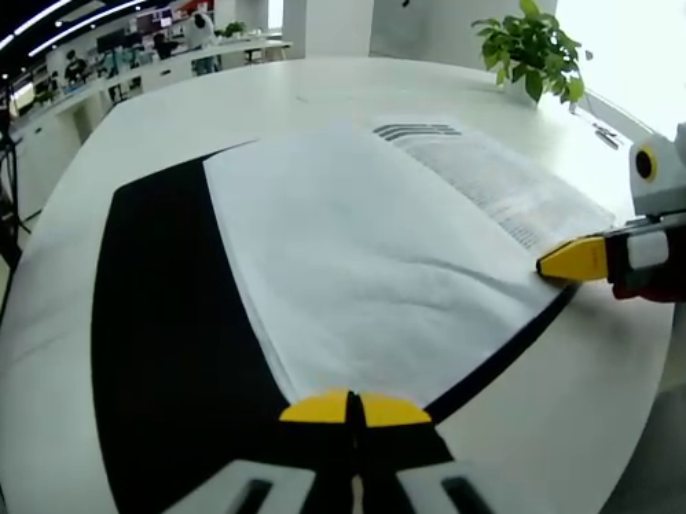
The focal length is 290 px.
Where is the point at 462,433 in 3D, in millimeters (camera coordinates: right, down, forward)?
(55, 82, 108)

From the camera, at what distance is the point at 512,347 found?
0.138 meters

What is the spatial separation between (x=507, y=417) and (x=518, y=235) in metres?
0.139

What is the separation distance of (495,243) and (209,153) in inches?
11.84

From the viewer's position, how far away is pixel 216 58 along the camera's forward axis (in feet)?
10.809

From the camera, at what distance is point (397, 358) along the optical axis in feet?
0.436

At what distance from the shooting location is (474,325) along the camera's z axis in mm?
144

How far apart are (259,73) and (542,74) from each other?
2.647 feet

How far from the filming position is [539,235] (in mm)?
196

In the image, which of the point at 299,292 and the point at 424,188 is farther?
the point at 424,188

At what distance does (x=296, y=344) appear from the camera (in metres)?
0.137

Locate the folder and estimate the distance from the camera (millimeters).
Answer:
(156,329), 138 millimeters

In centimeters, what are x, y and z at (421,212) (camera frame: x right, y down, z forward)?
(5.8, -3.4, 20.9)

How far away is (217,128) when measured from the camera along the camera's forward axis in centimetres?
34.6

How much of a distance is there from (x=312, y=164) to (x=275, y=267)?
128 millimetres

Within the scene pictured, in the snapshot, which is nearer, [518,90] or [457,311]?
[457,311]

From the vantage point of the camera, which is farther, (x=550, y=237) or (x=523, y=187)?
(x=523, y=187)

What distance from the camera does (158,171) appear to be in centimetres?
26.5
